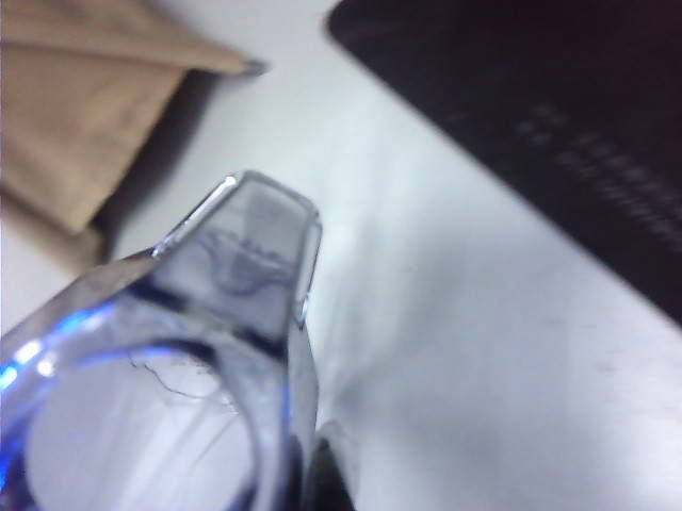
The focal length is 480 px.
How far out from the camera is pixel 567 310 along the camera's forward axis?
0.478ft

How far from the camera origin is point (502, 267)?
15.6 cm

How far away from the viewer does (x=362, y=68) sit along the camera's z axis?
0.629 feet

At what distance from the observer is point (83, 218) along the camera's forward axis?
20.0cm

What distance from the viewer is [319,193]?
190mm

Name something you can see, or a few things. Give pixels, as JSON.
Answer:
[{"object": "faceted cup", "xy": [161, 351]}]

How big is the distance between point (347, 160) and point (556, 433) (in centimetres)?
11.7

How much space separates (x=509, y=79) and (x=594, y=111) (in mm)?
29

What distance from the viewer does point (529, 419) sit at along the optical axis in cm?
14.5

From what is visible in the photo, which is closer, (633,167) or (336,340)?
(633,167)

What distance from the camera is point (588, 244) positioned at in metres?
0.146

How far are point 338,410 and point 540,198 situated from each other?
0.323 feet

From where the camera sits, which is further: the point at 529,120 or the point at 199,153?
the point at 199,153

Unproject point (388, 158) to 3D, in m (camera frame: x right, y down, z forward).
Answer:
(0.015, -0.036, 0.180)

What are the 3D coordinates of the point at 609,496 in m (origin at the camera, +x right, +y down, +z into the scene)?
(0.072, 0.067, 0.133)

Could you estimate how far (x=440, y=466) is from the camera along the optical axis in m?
0.153

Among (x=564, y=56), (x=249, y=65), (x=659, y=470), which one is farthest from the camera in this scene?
(x=249, y=65)

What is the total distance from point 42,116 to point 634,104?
0.192 metres
